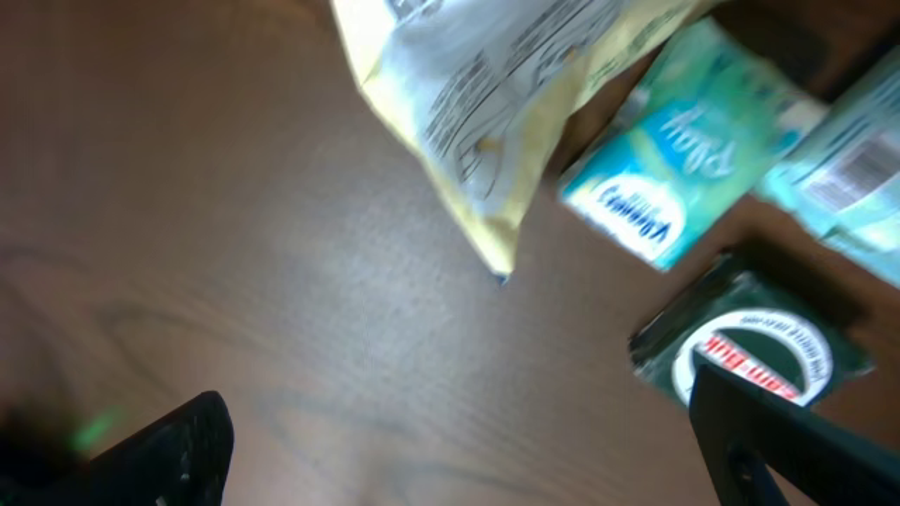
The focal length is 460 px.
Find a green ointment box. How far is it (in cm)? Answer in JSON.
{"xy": [757, 321], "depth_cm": 17.6}
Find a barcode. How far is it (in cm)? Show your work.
Location: (845, 182)
Opposite edges: (844, 157), (868, 194)
Size in the image = sqrt((868 - 844)^2 + (194 - 157)^2) = 44 px
Actual size ≈ 1.5 cm
Distance from the camera = focal length * actual size / size in the image = 460 * 1.5 / 44 = 15.7 cm
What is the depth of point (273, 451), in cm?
29.7
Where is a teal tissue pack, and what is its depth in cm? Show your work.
Location: (713, 118)
Opposite edges: (627, 101), (741, 194)
Size in the image = sqrt((741 - 627)^2 + (194 - 101)^2) = 147 px
Actual size ≈ 5.1 cm
Distance from the camera = focal length * actual size / size in the image = 460 * 5.1 / 147 = 16.0 cm
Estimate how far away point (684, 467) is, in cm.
23.5
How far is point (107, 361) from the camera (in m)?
0.299
